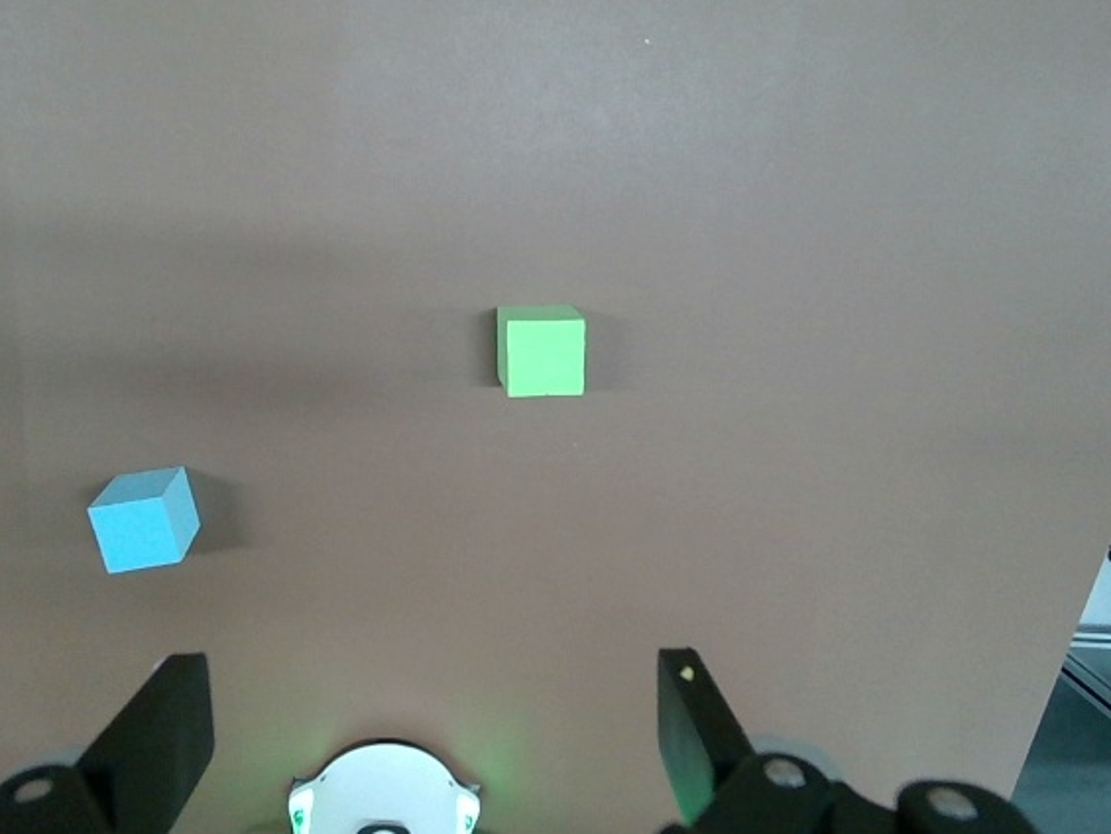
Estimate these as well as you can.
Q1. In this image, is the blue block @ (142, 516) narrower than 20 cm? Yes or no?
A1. Yes.

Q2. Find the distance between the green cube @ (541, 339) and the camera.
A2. 57.0 cm.

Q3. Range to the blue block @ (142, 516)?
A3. 58.6 cm.

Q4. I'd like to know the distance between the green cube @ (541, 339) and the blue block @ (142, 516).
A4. 33.6 cm.

